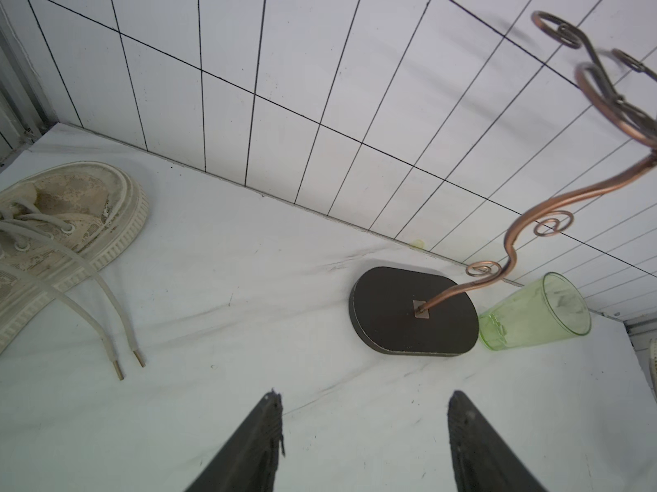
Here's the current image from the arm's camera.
Input: In three-dimensional space, how far apart are pixel 92,191 and pixel 426,290?
Output: They're about 43.0 centimetres apart.
Input: What's the camera depth reading for pixel 605,143?
Output: Depth: 30.3 centimetres.
Input: what's the real distance pixel 205,224 to pixel 366,443
Output: About 31.7 centimetres, straight-line.
